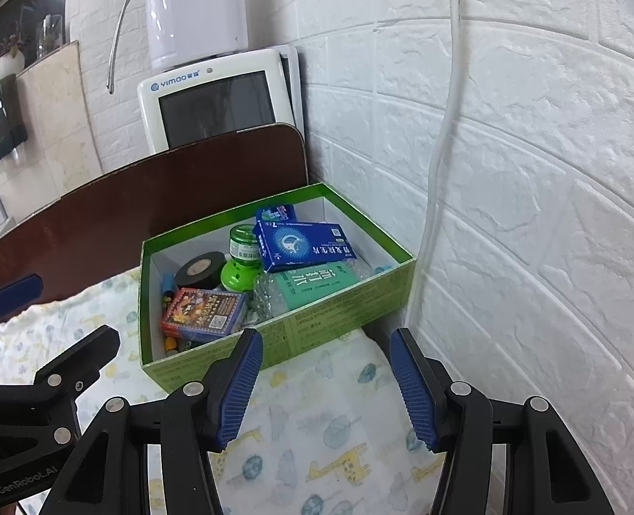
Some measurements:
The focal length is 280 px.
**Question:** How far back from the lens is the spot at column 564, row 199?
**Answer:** Estimated at 10.9 centimetres.

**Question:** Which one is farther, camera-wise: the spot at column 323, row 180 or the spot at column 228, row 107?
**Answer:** It's the spot at column 323, row 180.

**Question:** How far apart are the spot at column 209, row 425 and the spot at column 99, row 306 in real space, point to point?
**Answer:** Around 39.5 centimetres.

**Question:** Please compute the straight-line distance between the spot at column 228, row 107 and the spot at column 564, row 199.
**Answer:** approx 39.8 centimetres

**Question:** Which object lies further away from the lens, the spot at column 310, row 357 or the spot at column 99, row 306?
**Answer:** Farther: the spot at column 99, row 306

